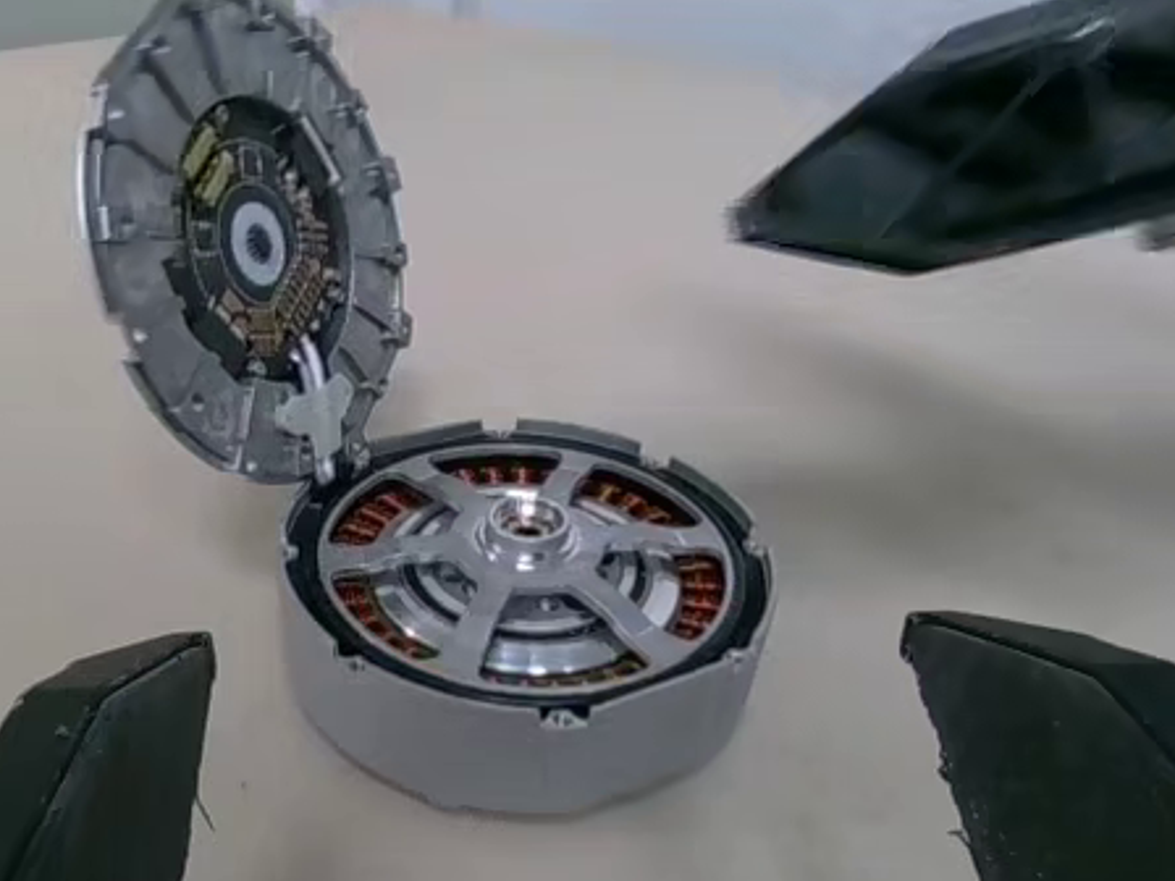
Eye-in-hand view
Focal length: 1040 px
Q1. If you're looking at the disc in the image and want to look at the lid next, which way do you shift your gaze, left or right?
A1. left

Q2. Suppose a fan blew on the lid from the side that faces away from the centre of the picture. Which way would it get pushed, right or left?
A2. right

